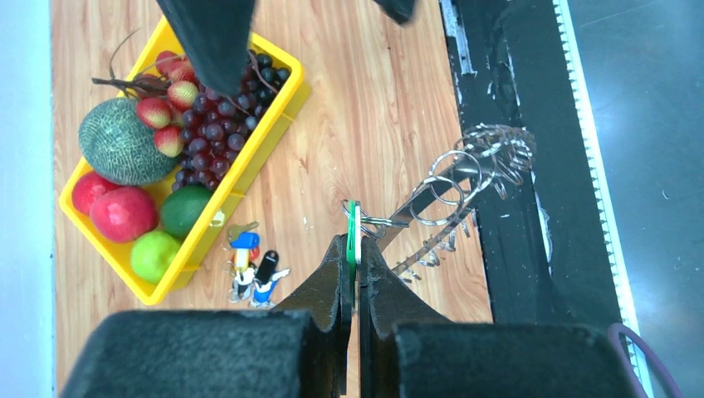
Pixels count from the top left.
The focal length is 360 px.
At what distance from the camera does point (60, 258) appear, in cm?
roughly 61.9 cm
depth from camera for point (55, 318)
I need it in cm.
roughly 61.2 cm
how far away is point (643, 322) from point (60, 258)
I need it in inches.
roughly 33.2 in
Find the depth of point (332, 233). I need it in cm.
roughly 45.8 cm
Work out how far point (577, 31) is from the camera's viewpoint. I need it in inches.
roughly 15.0 in
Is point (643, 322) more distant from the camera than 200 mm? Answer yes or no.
yes
